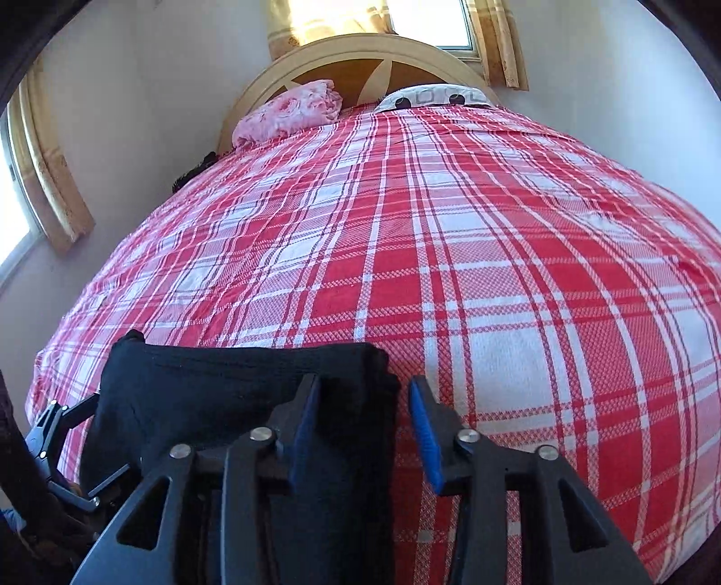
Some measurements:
Camera distance of the pants seen at (216,396)? In cm, please. Digits only. 12.7
What's the depth of the white patterned pillow seen at (433,97) in this frame? In cm, please. Digits only. 102.9
Calculate the distance from the pink pillow seen at (289,113) to the pants seen at (216,396). In cm, please. Digits only. 134.3
How far is the pink pillow seen at (289,113) from me, looking through this camera? In cm, please. Digits only. 102.2
Which of the spot at (194,492) and the spot at (436,502) is the camera farther from? spot at (436,502)
I need to know which of the spot at (308,419) and the spot at (452,232) is farther from the camera. spot at (452,232)
Looking at this photo, what's the depth of the spot at (526,245)? In cm, please. Digits only. 18.4
